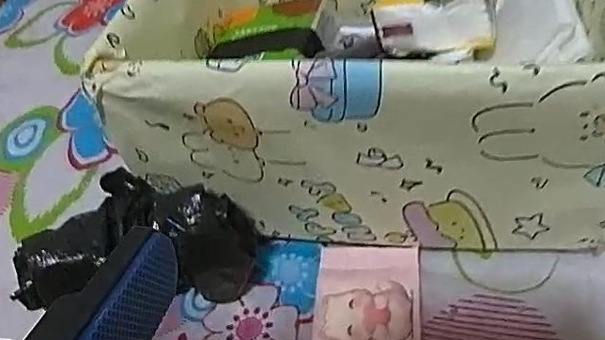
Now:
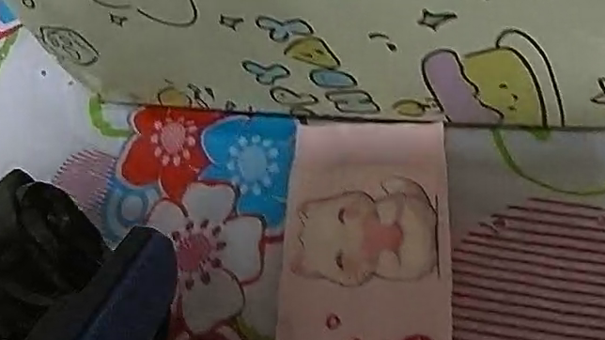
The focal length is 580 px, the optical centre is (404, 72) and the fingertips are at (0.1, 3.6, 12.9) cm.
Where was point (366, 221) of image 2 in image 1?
[366, 307]
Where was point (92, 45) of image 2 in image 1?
[183, 187]
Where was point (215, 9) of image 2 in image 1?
[276, 174]
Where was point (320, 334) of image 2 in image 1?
out of view
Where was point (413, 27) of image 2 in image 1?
[397, 189]
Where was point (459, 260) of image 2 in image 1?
[426, 333]
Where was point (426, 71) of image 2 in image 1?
[406, 215]
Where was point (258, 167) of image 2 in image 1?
[294, 274]
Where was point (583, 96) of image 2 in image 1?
[507, 229]
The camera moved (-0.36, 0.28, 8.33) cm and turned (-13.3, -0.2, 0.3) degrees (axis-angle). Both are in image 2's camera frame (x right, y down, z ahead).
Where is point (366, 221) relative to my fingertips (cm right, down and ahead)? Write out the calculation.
In image 1: (366, 307)
Lens distortion: too large to triangulate
Depth by eye ~ 13.5 cm
Right of the camera = (x - centre x) * depth / focal length = (366 - 404) * 13.5 / 580 = -0.9 cm
Down from the camera = (y - centre y) * depth / focal length = (221 - 72) * 13.5 / 580 = 3.5 cm
Offset = (right, down, depth) - fingertips = (-0.9, 3.5, 13.5) - (0.1, 3.6, 12.9) = (-1.0, -0.1, 0.6) cm
If I closed now, would that point be between the fingertips? maybe
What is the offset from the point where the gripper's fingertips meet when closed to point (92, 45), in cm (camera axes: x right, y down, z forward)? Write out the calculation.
In image 1: (183, 187)
Lens distortion: too large to triangulate
Depth by eye ~ 13.8 cm
Right of the camera ~ -8.3 cm
Down from the camera ~ -0.7 cm
Offset = (right, down, depth) - fingertips = (-8.3, -0.7, 13.8) - (0.1, 3.6, 12.9) = (-8.4, -4.3, 0.9) cm
If I closed now, would that point be between the fingertips? no
